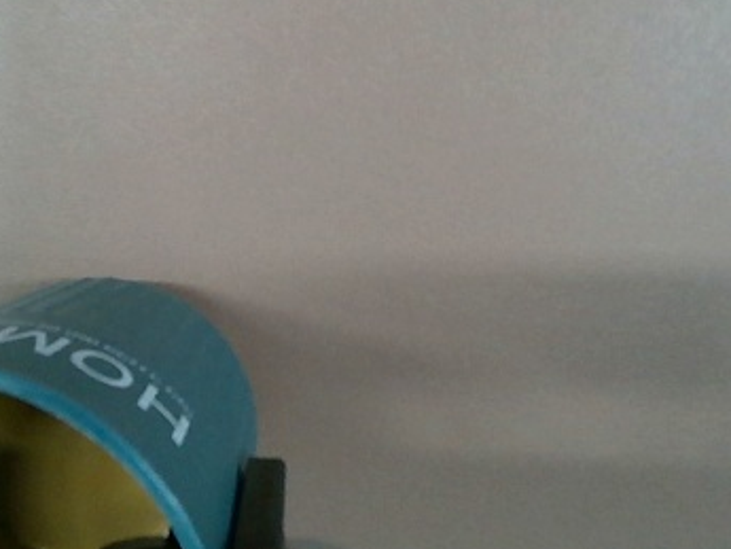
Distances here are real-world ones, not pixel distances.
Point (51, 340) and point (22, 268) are 8.8 cm apart.
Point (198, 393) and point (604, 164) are 12.4 cm apart.
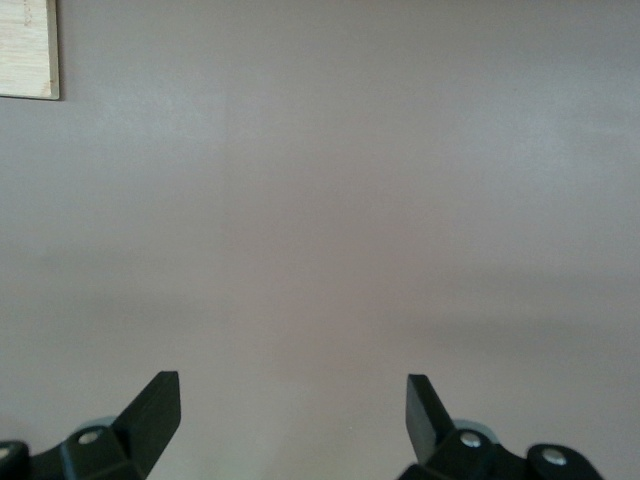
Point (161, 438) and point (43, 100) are 59.8 cm apart.
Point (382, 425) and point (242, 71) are 56.1 cm apart.
